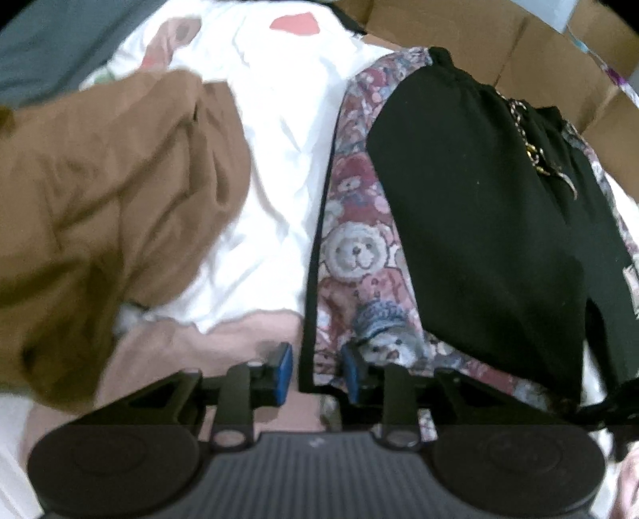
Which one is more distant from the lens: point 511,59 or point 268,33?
point 511,59
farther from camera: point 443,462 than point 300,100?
no
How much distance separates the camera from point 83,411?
5 in
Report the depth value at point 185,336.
6 in
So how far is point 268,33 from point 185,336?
13 in
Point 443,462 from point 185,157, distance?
7 in
